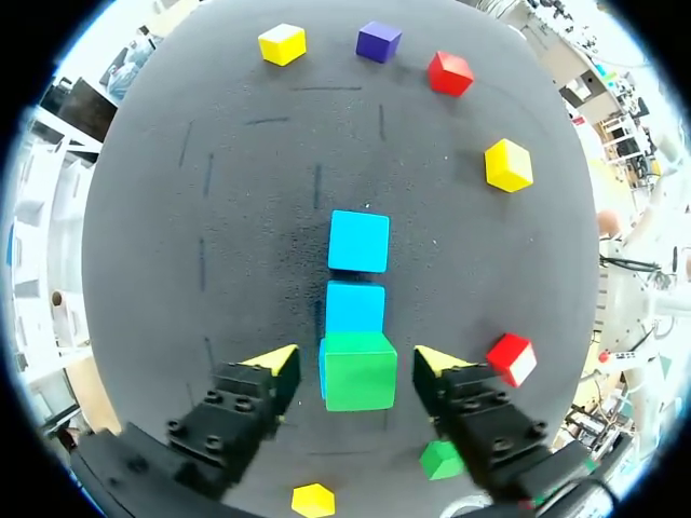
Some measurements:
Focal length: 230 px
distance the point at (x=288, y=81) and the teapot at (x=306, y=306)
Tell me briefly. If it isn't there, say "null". null
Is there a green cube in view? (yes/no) Yes
